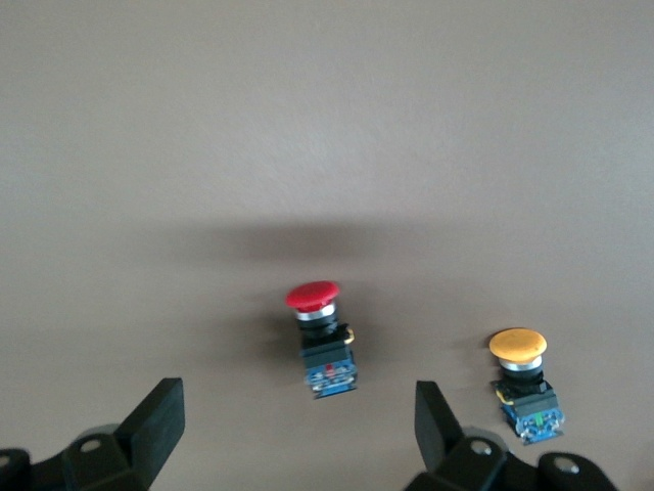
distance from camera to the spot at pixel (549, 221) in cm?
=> 30 centimetres
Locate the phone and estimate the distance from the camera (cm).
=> I can't find the phone in this picture.
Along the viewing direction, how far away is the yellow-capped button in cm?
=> 29 centimetres
